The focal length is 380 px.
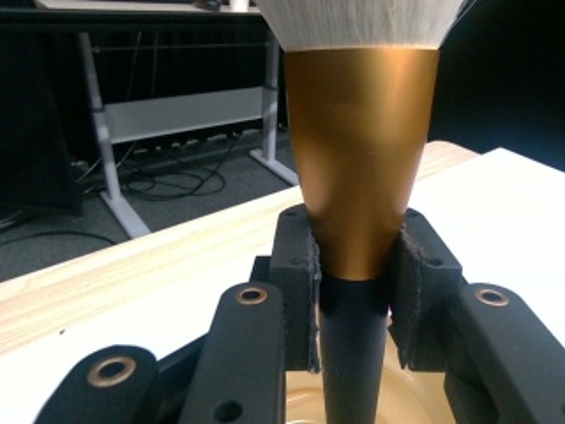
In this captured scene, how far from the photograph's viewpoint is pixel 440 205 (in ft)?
1.343

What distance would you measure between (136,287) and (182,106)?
1471 mm

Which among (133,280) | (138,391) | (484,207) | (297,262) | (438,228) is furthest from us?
(484,207)

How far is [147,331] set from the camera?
0.849 ft

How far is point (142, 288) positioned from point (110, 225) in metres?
1.380

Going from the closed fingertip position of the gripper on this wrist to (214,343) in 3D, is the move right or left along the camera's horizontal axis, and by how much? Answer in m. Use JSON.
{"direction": "left", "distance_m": 0.029}

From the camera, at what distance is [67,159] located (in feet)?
4.164

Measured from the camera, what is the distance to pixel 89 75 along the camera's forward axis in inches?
53.42

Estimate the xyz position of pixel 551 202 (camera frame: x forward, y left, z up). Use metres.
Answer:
(0.429, -0.321, 0.012)

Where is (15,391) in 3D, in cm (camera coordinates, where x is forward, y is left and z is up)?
(22.3, 14.7, -9.9)

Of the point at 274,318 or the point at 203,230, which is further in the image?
the point at 203,230

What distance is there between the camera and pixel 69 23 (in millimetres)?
826

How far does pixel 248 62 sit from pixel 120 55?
1.729 feet

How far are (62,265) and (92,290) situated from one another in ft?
0.151

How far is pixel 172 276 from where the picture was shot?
0.331 m

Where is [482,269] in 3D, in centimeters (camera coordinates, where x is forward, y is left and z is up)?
(32.4, -17.7, -5.1)

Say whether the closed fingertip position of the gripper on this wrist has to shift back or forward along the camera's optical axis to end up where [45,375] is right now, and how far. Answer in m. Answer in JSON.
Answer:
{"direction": "forward", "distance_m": 0.119}

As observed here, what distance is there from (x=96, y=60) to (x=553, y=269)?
159.9 centimetres

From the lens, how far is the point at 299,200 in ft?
1.466

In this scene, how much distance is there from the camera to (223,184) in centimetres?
183.1

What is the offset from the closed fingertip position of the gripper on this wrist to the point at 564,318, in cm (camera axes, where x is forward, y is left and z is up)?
(16.8, -20.1, -7.6)

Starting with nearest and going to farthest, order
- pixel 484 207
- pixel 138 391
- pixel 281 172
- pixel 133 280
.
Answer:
pixel 138 391 < pixel 133 280 < pixel 484 207 < pixel 281 172

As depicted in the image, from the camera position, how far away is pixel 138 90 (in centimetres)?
163.2

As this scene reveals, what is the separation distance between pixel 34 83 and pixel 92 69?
0.261 metres

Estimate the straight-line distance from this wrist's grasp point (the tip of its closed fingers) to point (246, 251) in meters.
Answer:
0.228

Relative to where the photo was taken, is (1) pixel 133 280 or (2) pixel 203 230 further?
(2) pixel 203 230

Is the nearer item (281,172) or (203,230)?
(203,230)
